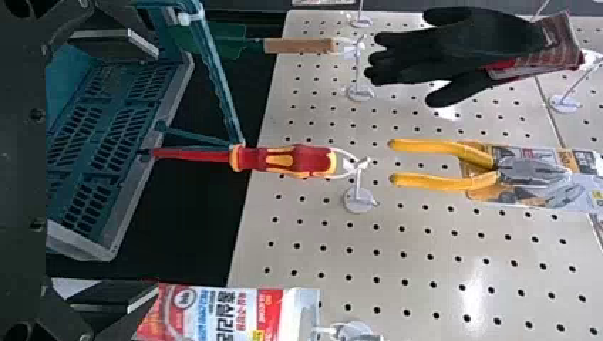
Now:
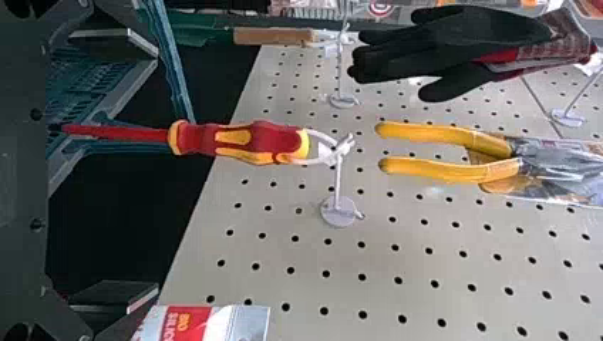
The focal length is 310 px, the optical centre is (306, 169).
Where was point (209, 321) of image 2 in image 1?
[283, 299]
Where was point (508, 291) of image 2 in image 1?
[486, 261]
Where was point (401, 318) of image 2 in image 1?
[404, 282]
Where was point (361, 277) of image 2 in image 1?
[376, 252]
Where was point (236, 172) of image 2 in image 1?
hidden
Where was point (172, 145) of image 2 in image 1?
[233, 164]
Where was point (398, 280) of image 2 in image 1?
[403, 254]
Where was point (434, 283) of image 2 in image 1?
[430, 256]
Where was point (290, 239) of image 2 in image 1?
[321, 223]
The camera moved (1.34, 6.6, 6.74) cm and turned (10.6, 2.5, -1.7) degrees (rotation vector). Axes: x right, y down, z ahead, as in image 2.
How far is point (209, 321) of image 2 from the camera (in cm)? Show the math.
In image 1: (283, 299)
Lens distortion: small
With the camera's turn undone = (283, 299) rotated by (-10.6, -2.5, 1.7) degrees = (261, 373)
Shift in x = 261 - 209 = 52 px
Pixels from centre = 261 - 306 = -45 px
Depth = (focal length × move right - pixels from centre × move ahead) / shift = (310 × 1.34 - (-45) × 6.74) / 52 = (415.4 - (-303.3)) / 52 = 718.7 / 52 = 13.8 cm
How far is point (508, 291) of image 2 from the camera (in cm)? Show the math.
In image 1: (486, 261)
Lens distortion: small
With the camera's turn undone = (486, 261) rotated by (-10.6, -2.5, 1.7) degrees = (478, 330)
Shift in y = 330 - 291 = 39 px
Pixels from centre = 330 - 169 = 161 px
Depth = (focal length × move down - pixels from centre × move ahead) / shift = (310 × 6.6 - 161 × 6.74) / 39 = (2046 - 1085.14) / 39 = 960.86 / 39 = 24.6 cm
